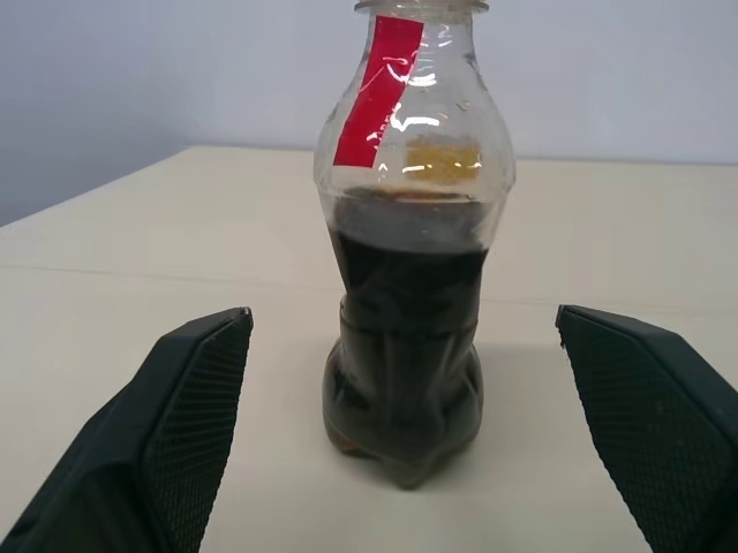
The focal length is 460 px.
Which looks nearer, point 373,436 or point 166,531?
point 166,531

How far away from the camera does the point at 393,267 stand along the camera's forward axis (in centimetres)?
12.3

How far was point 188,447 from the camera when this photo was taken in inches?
2.64

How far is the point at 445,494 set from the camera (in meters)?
0.153

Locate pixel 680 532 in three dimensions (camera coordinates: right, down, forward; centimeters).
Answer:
(4.5, 3.7, 6.5)

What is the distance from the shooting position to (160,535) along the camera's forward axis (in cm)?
6.1

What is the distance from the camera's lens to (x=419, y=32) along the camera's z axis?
4.53 inches

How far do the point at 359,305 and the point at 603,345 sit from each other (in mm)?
70

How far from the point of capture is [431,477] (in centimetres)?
16.0

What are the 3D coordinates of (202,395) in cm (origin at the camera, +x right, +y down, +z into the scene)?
(-2.7, 1.9, 7.3)

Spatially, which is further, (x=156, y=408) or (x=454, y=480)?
(x=454, y=480)

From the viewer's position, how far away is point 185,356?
0.233 ft

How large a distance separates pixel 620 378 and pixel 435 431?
0.270 feet

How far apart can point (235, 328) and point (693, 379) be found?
0.078m

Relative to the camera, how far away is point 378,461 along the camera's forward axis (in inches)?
6.61

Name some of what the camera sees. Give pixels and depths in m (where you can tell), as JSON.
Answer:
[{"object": "bottle", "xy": [407, 248]}, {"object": "dark drink", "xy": [405, 346], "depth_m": 0.136}]

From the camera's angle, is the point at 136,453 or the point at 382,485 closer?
the point at 136,453
